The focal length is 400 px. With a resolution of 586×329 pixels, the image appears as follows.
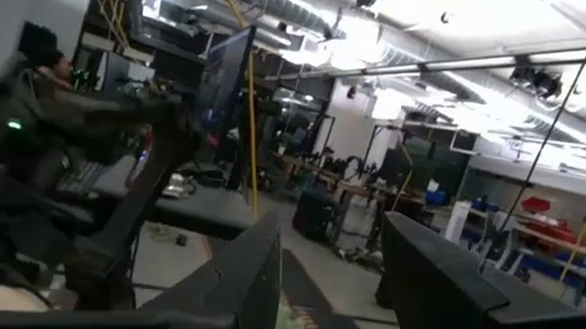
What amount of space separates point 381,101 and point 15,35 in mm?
4689

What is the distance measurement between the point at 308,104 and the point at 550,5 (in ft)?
9.89

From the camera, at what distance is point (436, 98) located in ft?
17.59

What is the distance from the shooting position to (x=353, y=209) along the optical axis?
503.7 cm

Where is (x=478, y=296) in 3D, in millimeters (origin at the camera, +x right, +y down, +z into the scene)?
(29, 20, 62)

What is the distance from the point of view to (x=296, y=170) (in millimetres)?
5620

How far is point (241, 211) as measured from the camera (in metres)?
1.25

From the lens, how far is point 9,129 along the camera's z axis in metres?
0.38

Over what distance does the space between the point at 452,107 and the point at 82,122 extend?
5.47m

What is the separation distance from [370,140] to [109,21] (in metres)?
3.67

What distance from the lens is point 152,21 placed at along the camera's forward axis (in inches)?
201.46

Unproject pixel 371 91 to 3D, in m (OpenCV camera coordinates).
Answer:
(1.073, -0.997, 5.435)

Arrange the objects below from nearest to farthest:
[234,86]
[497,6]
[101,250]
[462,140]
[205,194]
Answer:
[101,250] < [234,86] < [205,194] < [497,6] < [462,140]

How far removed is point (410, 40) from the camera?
469.6cm

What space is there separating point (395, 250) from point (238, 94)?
3.422ft

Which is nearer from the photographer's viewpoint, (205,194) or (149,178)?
(149,178)

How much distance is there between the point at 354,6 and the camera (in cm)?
445.7

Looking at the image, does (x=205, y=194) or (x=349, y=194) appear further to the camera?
(x=349, y=194)

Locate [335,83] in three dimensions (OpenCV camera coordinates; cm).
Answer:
(58.7, -110.6, 548.0)

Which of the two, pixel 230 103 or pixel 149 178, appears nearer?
pixel 149 178

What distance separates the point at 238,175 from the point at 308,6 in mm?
3465

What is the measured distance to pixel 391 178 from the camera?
15.207ft

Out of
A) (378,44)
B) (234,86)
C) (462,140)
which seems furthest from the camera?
(462,140)
